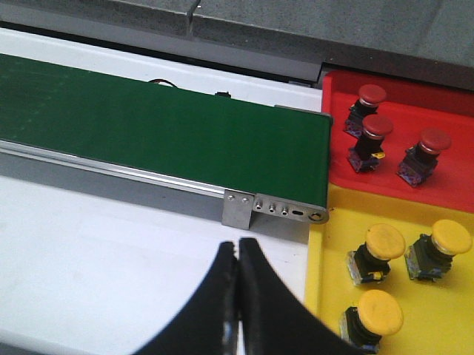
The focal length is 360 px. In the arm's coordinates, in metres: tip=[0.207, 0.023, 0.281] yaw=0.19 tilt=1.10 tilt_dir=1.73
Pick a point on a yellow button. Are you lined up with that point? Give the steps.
Yellow button: at (381, 314)
Where the gripper would land if it went straight down: below the image
Gap right in the image ~ 0.127 m
Gap up in the image ~ 0.062 m
Image right, in the arm's axes = (cos(yaw), sin(yaw)) = (cos(0.19), sin(0.19)) = (0.982, 0.189)
Image up, in the arm's axes = (-sin(yaw), cos(yaw)) = (-0.189, 0.982)
Move = gap right * image right + gap up * image up = 0.127 * (0.982, 0.189) + 0.062 * (-0.189, 0.982) = (0.113, 0.085) m
Goal = tip + move = (0.207, 0.023) + (0.113, 0.085) = (0.320, 0.108) m
Length of the move = sqrt(0.113**2 + 0.085**2) = 0.141 m
Lined up (within 0.02 m)? 0.141 >= 0.02, so no
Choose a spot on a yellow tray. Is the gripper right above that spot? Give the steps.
Yellow tray: at (438, 308)
Where the gripper would land if it went straight down: below the image
Gap right in the image ~ 0.226 m
Gap up in the image ~ 0.098 m
Image right, in the arm's axes = (cos(yaw), sin(yaw)) = (cos(0.19), sin(0.19)) = (0.982, 0.189)
Image up, in the arm's axes = (-sin(yaw), cos(yaw)) = (-0.189, 0.982)
Move = gap right * image right + gap up * image up = 0.226 * (0.982, 0.189) + 0.098 * (-0.189, 0.982) = (0.203, 0.139) m
Goal = tip + move = (0.207, 0.023) + (0.203, 0.139) = (0.410, 0.162) m
Length of the move = sqrt(0.203**2 + 0.139**2) = 0.246 m
Lined up (within 0.02 m)? 0.246 >= 0.02, so no
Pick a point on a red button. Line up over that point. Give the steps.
Red button: at (378, 125)
Where the gripper would land if it went straight down: below the image
Gap right in the image ~ 0.186 m
Gap up in the image ~ 0.295 m
Image right, in the arm's axes = (cos(yaw), sin(yaw)) = (cos(0.19), sin(0.19)) = (0.982, 0.189)
Image up, in the arm's axes = (-sin(yaw), cos(yaw)) = (-0.189, 0.982)
Move = gap right * image right + gap up * image up = 0.186 * (0.982, 0.189) + 0.295 * (-0.189, 0.982) = (0.127, 0.325) m
Goal = tip + move = (0.207, 0.023) + (0.127, 0.325) = (0.334, 0.348) m
Length of the move = sqrt(0.127**2 + 0.325**2) = 0.349 m
Already lined up (within 0.02 m)? 0.349 >= 0.02, so no
